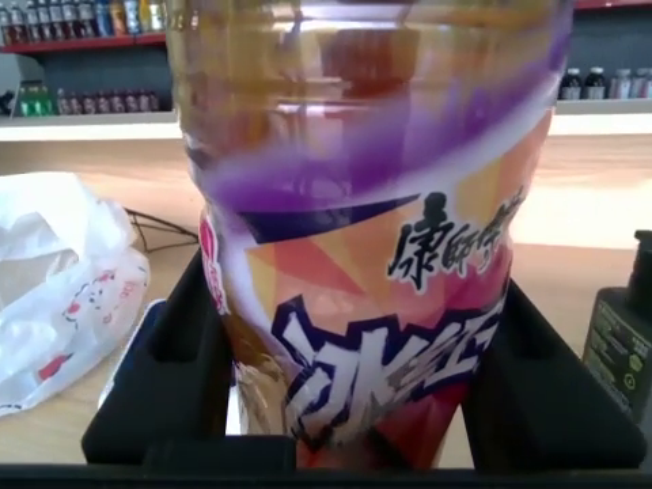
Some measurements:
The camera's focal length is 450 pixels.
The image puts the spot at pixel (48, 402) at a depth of thirty-four centimetres.
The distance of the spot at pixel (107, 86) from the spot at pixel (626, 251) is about two hundred fourteen centimetres.
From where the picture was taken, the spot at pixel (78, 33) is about one hundred seventy-one centimetres away.
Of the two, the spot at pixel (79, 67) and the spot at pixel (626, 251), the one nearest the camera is the spot at pixel (626, 251).
